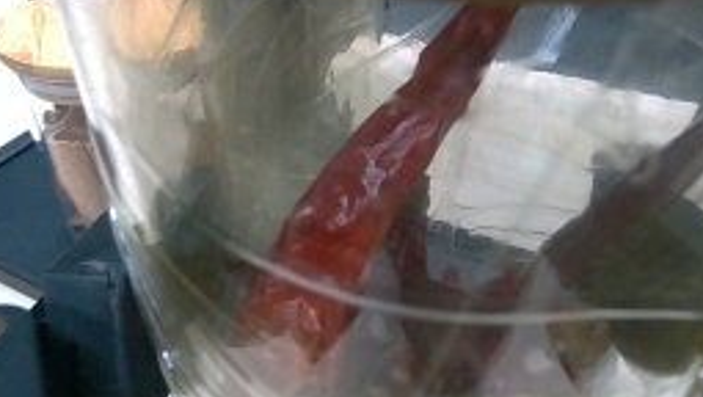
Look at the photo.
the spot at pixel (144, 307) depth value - 7.7 cm
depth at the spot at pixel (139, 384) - 7.6 cm
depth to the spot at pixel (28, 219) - 25.8 cm
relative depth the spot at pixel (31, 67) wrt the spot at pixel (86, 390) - 11.1 cm
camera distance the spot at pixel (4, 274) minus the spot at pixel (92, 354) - 16.8 cm
